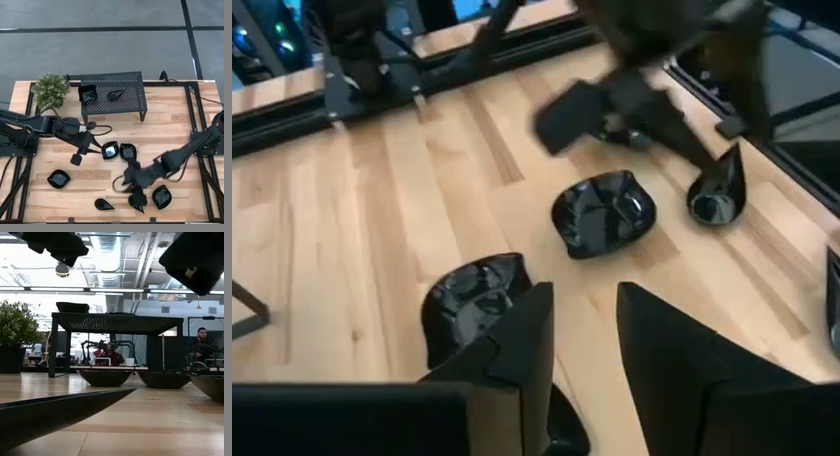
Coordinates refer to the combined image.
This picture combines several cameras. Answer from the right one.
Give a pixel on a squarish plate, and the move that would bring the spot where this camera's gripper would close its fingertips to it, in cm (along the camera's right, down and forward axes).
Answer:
(474, 294), offset (-6.1, 3.1, 21.1)

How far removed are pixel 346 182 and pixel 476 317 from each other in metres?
0.26

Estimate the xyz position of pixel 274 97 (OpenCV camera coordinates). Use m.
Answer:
(-0.386, -0.193, 0.616)

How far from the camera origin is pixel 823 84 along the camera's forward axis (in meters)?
1.84

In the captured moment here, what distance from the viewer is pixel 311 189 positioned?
1.550 ft

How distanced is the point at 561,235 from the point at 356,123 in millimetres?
352

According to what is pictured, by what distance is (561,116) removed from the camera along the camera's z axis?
8.69 inches

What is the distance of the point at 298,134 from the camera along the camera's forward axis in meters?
0.54

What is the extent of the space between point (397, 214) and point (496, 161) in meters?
0.12

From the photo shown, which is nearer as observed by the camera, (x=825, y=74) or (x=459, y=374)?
(x=459, y=374)

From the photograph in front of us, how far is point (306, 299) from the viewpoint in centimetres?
37.3

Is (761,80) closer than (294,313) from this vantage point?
Yes

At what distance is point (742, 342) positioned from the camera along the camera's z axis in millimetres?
294

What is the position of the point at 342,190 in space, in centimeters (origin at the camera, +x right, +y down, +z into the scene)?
(-21.5, -4.2, 46.3)

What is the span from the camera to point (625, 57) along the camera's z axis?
23.0 cm

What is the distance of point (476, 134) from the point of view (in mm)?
497

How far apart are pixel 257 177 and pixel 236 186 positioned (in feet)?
0.08

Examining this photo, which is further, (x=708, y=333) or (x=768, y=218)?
(x=768, y=218)
